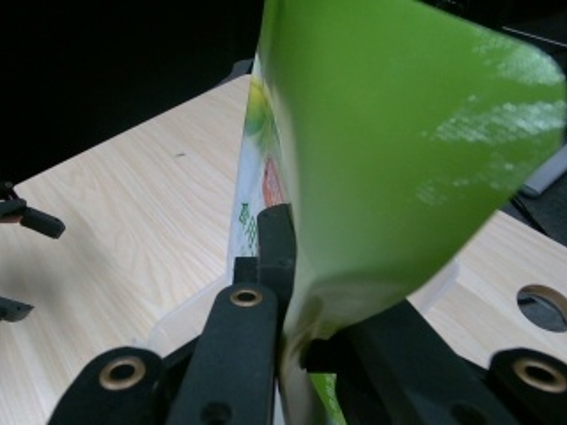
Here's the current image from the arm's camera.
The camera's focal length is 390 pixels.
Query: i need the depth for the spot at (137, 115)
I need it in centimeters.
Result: 80.8
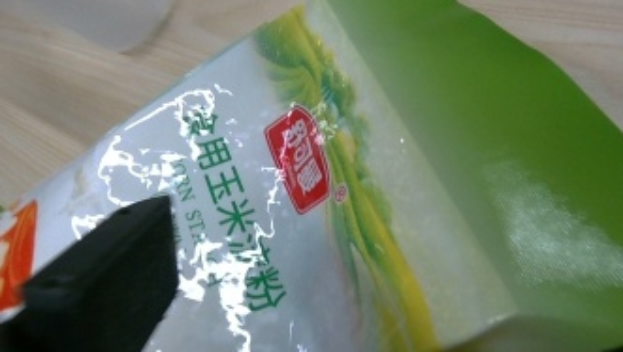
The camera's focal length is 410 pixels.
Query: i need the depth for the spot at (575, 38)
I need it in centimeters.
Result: 13.1
